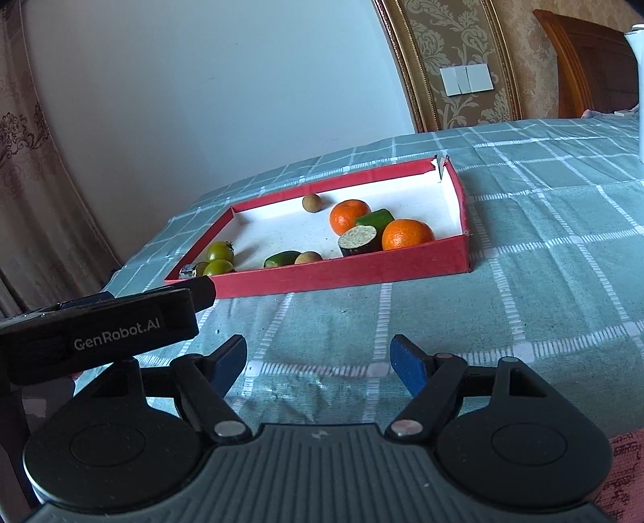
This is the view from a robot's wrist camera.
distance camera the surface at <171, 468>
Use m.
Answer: 0.041m
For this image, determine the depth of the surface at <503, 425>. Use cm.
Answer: 5.0cm
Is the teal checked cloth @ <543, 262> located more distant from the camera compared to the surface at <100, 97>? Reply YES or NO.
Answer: NO
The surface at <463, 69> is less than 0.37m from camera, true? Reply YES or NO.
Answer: NO
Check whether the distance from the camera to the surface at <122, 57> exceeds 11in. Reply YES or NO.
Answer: YES
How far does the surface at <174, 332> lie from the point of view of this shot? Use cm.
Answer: 10.2cm
